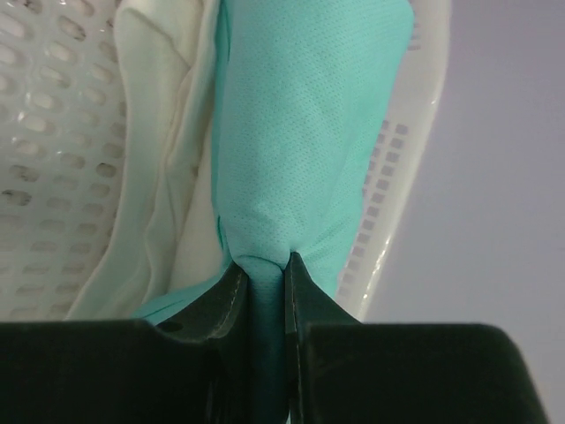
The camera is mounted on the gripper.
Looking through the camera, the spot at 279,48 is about 0.113 m away.
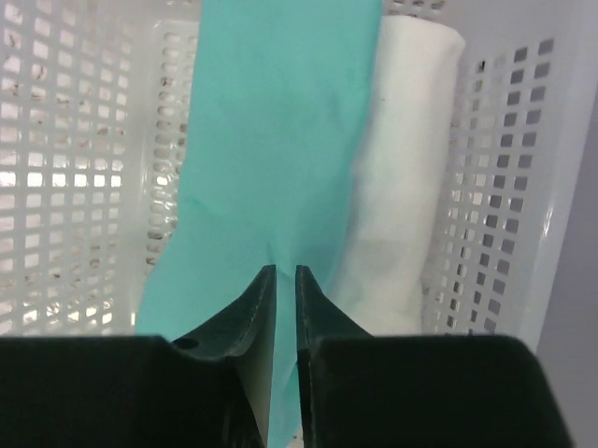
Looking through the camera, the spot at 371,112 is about 0.197 m away.
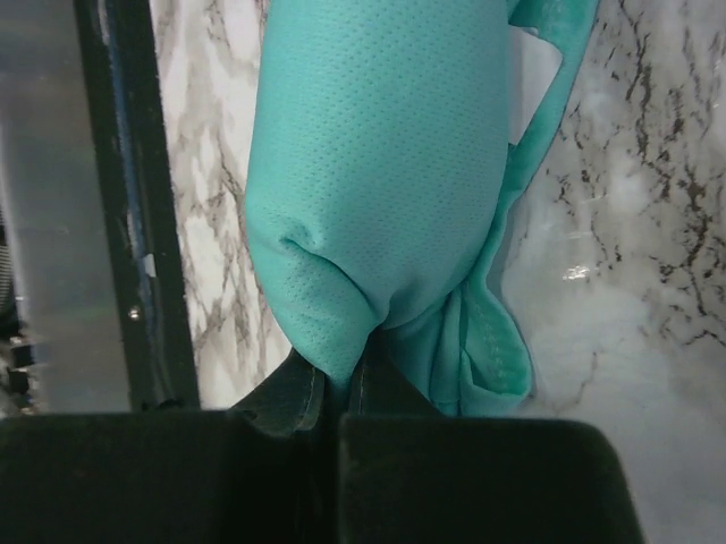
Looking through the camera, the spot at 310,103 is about 0.093 m away.
